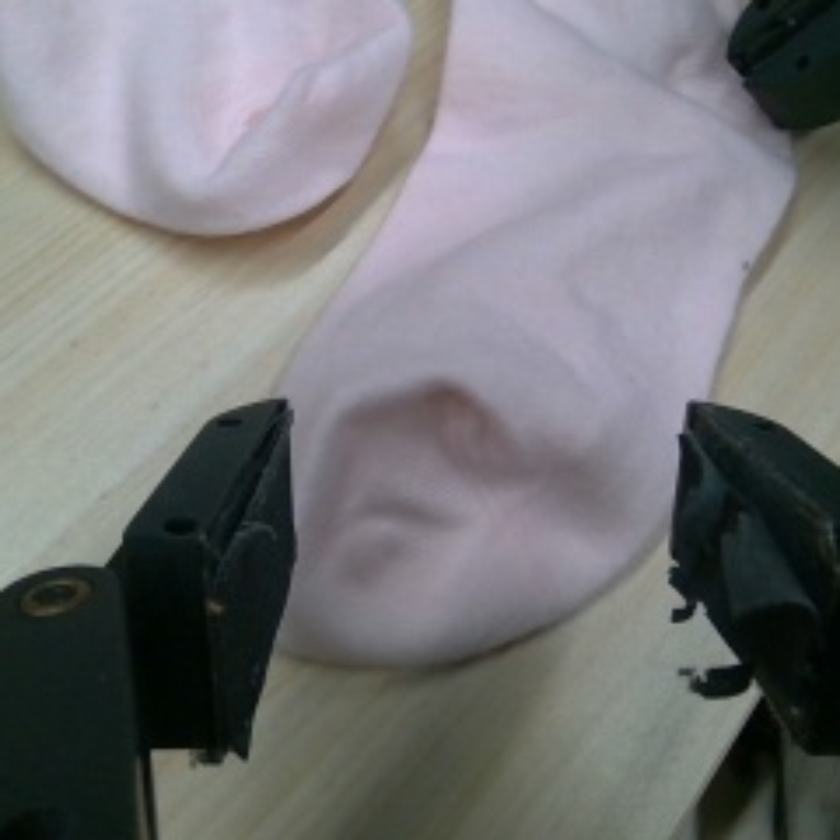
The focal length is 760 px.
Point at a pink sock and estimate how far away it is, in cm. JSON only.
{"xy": [505, 362], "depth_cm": 13.7}
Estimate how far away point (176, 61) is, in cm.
16.3
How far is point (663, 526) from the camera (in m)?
0.14
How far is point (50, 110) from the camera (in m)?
0.15
